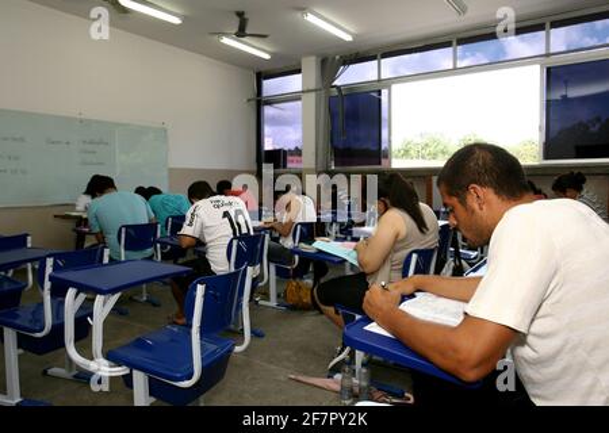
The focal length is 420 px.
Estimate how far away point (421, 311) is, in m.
1.294
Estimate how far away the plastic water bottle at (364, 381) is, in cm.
230.1
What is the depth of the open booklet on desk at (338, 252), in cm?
242.8
